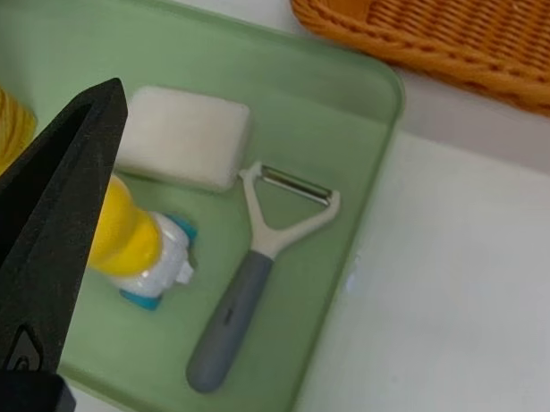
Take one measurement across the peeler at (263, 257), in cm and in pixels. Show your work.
Actual size ~ 13.9 cm
Edge pixels: (214, 389), (295, 176)
Apparent size = sqrt((295 - 214)**2 + (389 - 176)**2) = 228 px
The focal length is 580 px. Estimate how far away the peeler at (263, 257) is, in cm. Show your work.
Distance = focal length * actual size / apparent size = 580 * 13.9 / 228 = 35.4 cm
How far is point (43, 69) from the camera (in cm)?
45.1
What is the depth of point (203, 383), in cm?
32.6
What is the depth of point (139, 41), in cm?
45.2
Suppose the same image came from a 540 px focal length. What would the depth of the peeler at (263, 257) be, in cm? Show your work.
Distance = focal length * actual size / apparent size = 540 * 13.9 / 228 = 32.9 cm
